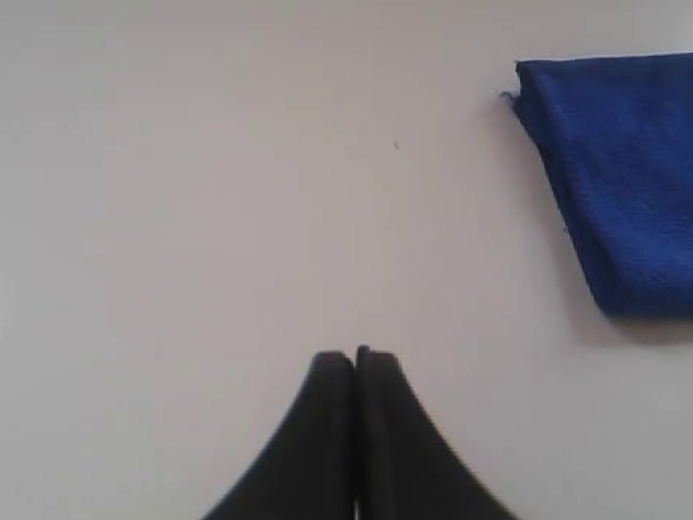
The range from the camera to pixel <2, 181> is 14.7 in.
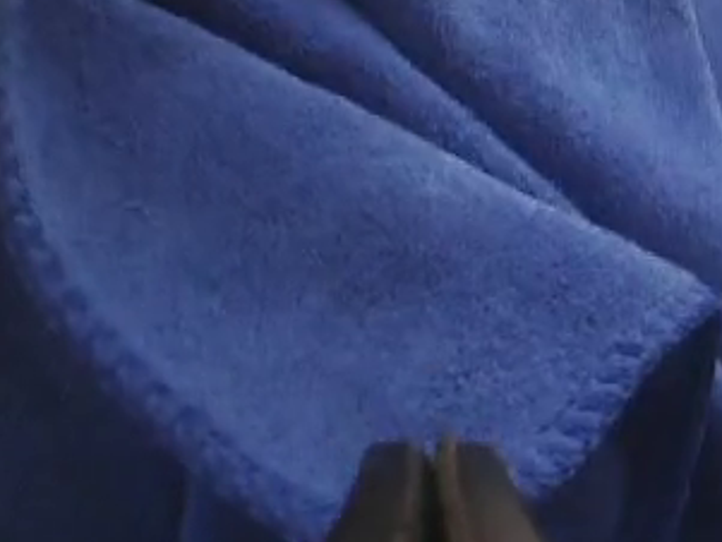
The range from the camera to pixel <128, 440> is 7.0 in.
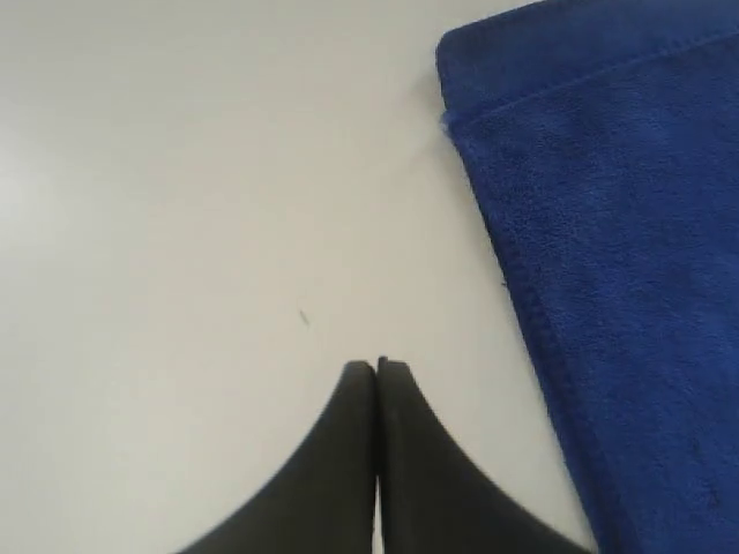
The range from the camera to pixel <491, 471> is 7.8 in.
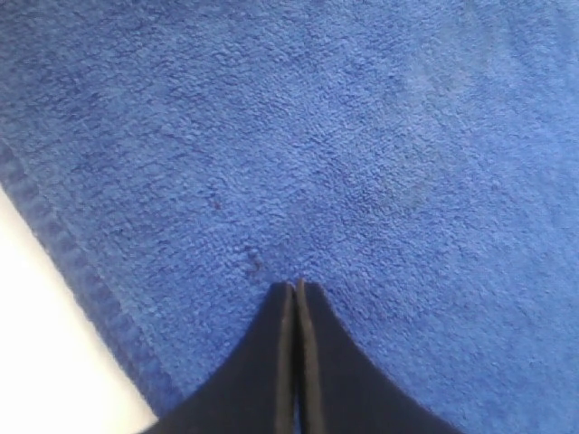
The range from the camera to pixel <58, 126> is 4.8 in.
